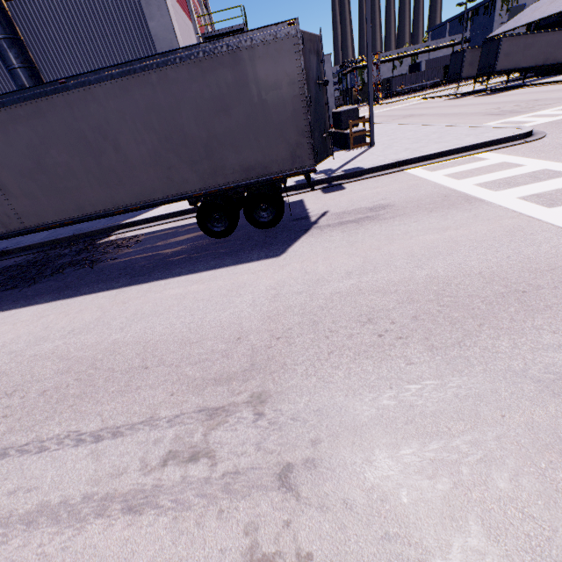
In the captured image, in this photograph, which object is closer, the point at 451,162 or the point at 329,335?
the point at 329,335

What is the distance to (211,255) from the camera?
266 inches

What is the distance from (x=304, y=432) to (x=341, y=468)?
0.43m

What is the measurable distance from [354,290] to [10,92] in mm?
8064

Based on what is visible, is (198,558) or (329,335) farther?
(329,335)

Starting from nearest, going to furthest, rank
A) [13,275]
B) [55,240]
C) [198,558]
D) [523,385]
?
[198,558] < [523,385] < [13,275] < [55,240]

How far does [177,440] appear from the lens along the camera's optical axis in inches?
110

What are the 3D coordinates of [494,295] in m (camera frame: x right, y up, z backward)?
(2.76, -0.19, -3.63)

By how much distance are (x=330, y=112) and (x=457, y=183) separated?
50.9ft

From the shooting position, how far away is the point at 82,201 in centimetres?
701

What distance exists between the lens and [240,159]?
6.63 m

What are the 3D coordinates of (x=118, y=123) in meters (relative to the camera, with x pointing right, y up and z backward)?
(-3.57, 3.47, -6.19)

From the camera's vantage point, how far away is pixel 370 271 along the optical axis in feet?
15.4

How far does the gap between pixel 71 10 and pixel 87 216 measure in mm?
10089

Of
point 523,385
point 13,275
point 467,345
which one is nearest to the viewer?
point 523,385

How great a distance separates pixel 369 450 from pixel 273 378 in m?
1.23

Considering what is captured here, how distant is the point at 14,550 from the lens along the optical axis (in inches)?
88.8

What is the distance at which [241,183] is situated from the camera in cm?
689

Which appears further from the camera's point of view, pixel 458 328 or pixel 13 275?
pixel 13 275

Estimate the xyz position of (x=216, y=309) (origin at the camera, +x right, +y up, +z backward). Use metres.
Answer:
(-1.07, -0.47, -4.67)

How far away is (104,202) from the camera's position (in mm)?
7035

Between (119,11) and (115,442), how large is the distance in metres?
15.3

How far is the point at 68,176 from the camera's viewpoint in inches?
264
